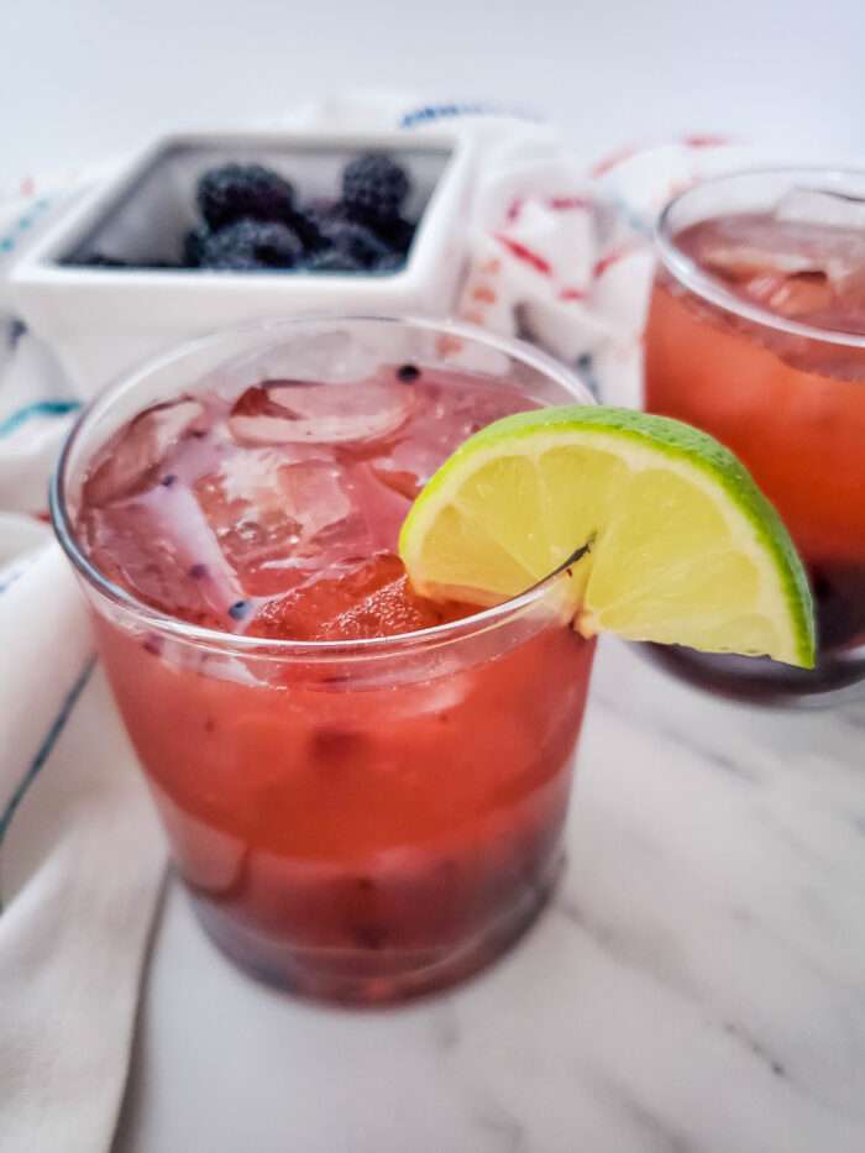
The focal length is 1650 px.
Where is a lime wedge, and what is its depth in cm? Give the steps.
Pixel: (629, 525)
Opposite edges: (429, 485), (807, 585)
Apparent size = √((807 − 429)² + (585 − 485)²) = 391 px
Physical size ≈ 5.9 cm
Distance from the camera = focal length × physical size ÷ apparent size = 1650 × 5.9 ÷ 391 = 24.9 cm
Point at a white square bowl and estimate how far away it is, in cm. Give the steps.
Pixel: (226, 299)
Opposite edges: (11, 299), (467, 195)
Apparent size = √((467 − 11)² + (299 − 195)²) = 468 px
Physical size ≈ 10.9 cm
Distance from the camera = focal length × physical size ÷ apparent size = 1650 × 10.9 ÷ 468 = 38.4 cm
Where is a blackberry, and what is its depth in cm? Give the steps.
Pixel: (251, 247)
Opposite edges: (202, 251), (300, 244)
Apparent size = √((300 − 202)² + (251 − 244)²) = 98 px
Physical size ≈ 2.3 cm
Distance from the camera = focal length × physical size ÷ apparent size = 1650 × 2.3 ÷ 98 = 38.7 cm
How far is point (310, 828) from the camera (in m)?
0.262
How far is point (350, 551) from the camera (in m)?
0.271
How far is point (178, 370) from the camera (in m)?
0.305
